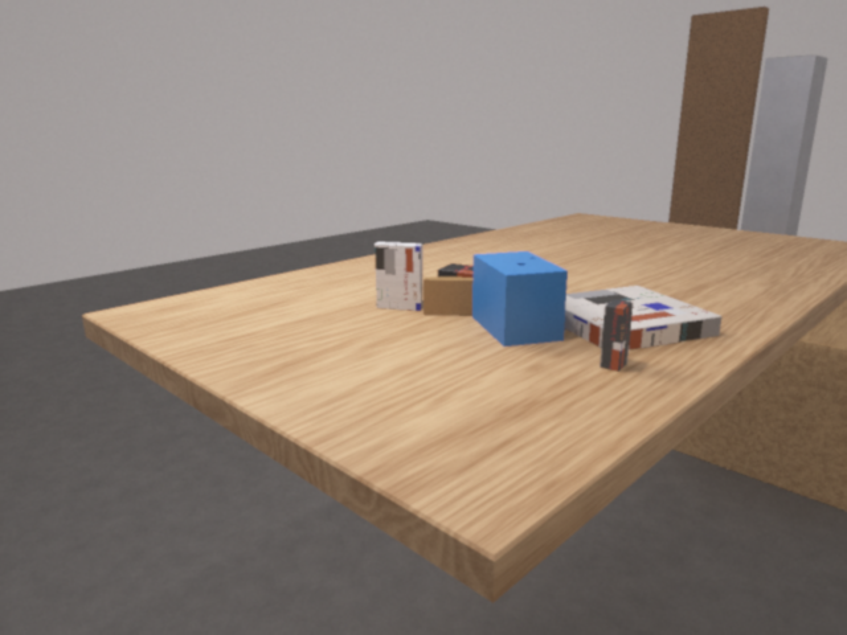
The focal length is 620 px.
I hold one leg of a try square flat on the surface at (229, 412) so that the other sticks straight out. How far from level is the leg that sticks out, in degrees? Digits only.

1

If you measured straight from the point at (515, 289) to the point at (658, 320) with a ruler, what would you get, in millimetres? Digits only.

148

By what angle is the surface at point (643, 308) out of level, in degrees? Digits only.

0

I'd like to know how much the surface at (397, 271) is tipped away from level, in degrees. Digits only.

90

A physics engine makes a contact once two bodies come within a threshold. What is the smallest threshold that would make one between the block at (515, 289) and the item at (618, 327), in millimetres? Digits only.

61

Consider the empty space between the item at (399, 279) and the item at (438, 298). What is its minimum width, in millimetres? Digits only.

5

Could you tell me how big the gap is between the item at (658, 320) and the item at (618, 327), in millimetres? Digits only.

18

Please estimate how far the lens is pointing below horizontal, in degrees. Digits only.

18

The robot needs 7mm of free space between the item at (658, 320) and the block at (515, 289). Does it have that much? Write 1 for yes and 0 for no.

1

